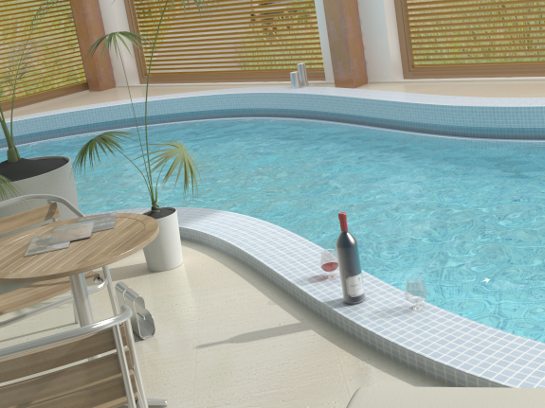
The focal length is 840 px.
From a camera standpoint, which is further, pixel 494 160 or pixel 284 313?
pixel 494 160

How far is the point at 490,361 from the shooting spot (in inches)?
127

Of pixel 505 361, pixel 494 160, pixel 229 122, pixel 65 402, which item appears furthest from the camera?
pixel 229 122

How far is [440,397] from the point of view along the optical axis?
7.84 feet

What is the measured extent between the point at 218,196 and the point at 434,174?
1.88m

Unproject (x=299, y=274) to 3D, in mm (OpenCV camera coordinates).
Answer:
(146, 364, 4424)

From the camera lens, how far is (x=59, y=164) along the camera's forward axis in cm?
535

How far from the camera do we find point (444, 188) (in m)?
6.55

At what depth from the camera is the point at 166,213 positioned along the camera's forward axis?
5036 millimetres

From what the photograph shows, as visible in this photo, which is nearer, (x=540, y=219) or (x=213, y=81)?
(x=540, y=219)

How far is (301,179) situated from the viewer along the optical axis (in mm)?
7496

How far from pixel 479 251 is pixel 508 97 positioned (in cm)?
309

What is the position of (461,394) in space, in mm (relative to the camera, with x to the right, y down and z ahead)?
(534, 539, 2384)

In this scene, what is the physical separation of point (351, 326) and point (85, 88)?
35.6 ft

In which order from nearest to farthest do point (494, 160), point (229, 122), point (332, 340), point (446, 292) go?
point (332, 340), point (446, 292), point (494, 160), point (229, 122)

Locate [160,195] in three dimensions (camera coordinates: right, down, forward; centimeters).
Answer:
(-101, -8, 774)

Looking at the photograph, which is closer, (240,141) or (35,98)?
(240,141)

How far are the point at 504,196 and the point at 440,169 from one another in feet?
3.35

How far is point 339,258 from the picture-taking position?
12.8ft

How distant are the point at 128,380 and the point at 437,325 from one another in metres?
1.45

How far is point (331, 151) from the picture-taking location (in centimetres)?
831

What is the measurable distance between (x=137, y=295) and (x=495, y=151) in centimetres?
424

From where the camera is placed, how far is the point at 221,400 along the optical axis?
348cm
